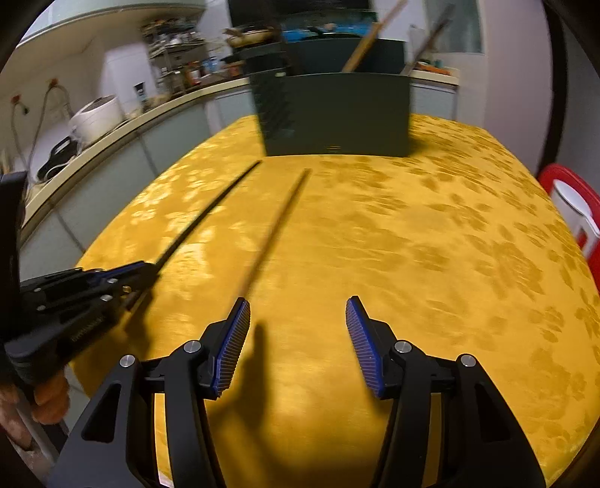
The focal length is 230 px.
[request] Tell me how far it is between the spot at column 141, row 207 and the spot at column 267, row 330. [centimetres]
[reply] 28.0cm
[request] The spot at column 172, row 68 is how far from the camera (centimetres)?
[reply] 91.0cm
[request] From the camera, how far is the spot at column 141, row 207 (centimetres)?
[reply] 28.1cm
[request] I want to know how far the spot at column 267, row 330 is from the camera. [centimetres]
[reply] 13.3cm
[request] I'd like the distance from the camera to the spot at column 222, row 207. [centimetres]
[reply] 23.7cm
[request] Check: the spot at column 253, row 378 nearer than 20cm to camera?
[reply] yes
